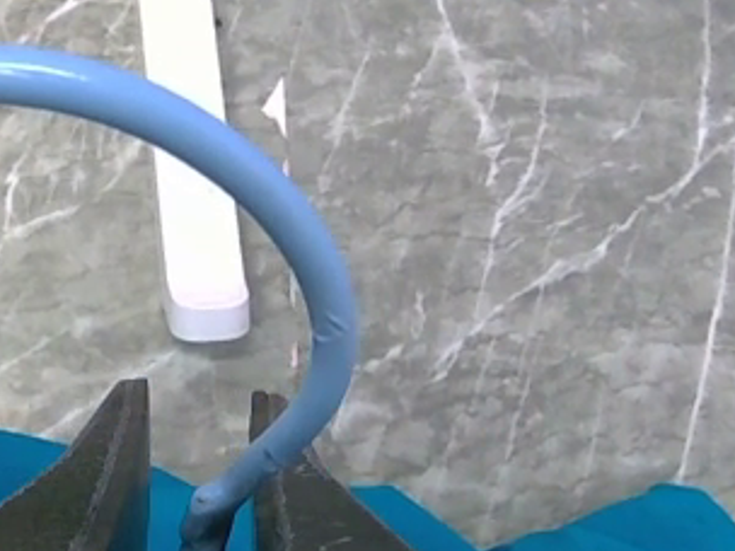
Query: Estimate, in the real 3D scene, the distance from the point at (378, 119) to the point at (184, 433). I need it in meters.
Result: I'd say 0.157 meters.
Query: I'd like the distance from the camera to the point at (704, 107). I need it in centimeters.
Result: Maybe 46.4 centimeters.
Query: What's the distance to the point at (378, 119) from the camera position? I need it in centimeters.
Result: Depth: 40.9 centimeters.
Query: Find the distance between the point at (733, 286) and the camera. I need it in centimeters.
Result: 44.1 centimeters from the camera.
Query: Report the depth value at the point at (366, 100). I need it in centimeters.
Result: Roughly 41.0 centimeters.
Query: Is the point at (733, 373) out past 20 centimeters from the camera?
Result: Yes
